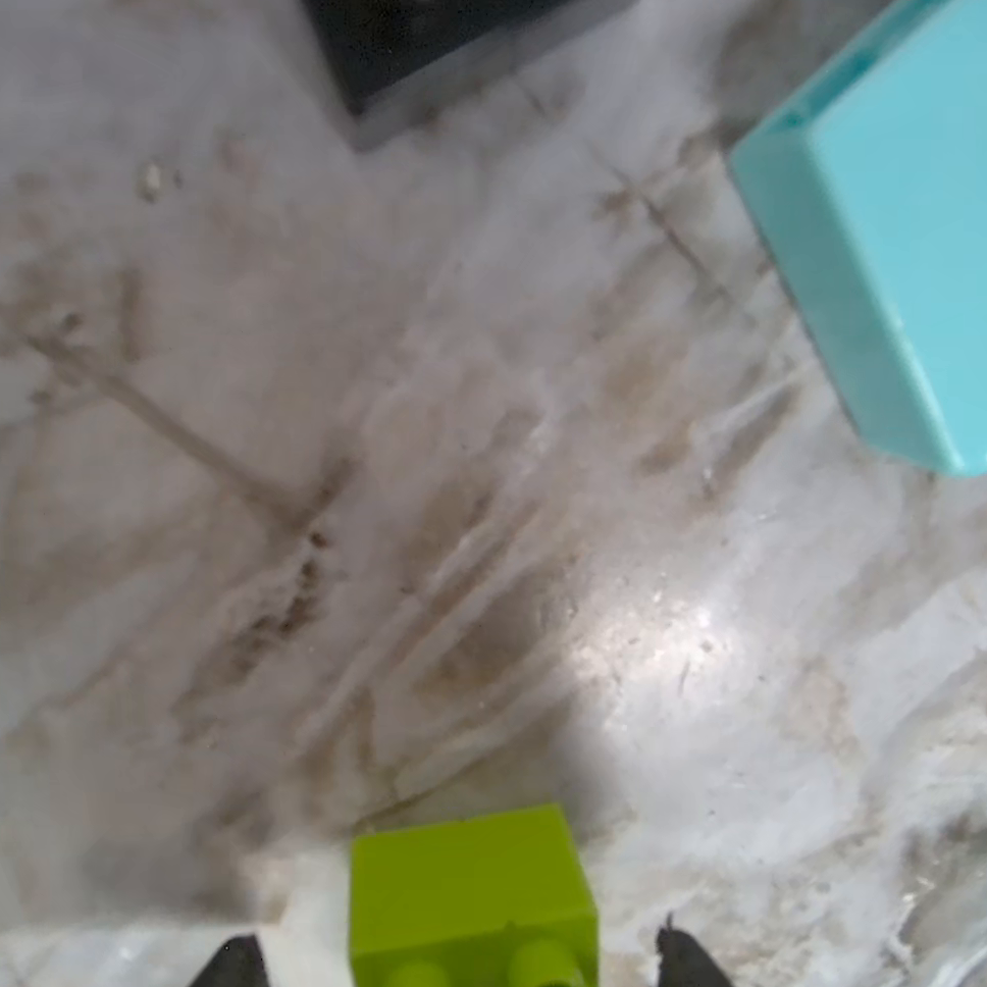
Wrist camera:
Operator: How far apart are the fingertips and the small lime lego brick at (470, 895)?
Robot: 14 millimetres.
